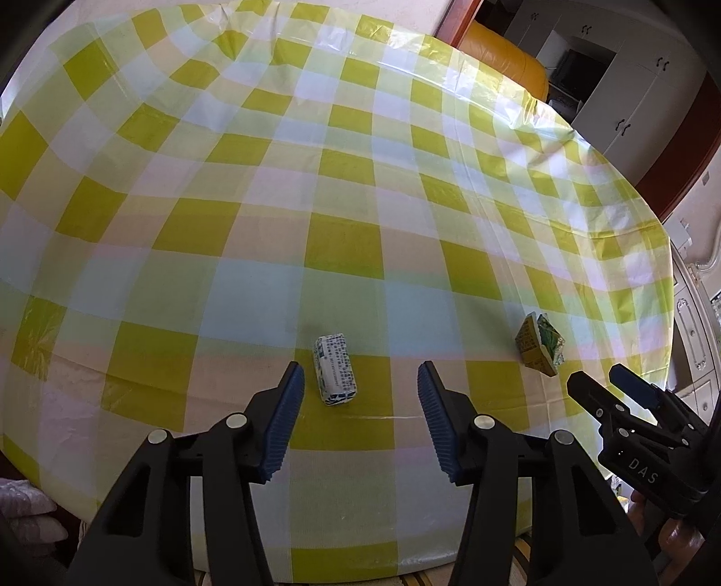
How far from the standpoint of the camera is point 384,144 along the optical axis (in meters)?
0.30

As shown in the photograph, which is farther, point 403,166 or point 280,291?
point 403,166

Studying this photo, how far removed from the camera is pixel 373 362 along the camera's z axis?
0.531ft

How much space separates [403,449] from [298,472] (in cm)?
5.9

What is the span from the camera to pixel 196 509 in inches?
3.52

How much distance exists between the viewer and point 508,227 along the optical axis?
301 millimetres

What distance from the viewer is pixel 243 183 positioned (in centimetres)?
20.8

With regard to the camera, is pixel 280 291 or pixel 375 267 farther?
pixel 375 267

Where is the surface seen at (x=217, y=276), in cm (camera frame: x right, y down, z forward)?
(-9.2, -1.5, 15.9)

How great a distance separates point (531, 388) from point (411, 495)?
0.13m

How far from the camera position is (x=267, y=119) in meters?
0.26

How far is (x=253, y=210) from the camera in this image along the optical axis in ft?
0.64

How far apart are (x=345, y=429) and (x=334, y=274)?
99 mm

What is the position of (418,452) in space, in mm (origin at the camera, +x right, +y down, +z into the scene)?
(32, 87, 140)

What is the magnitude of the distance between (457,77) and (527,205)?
0.861 ft

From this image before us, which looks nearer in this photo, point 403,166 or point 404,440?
point 404,440

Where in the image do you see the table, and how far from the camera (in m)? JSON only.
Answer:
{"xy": [134, 189], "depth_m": 0.167}

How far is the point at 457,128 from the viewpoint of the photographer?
0.37 meters
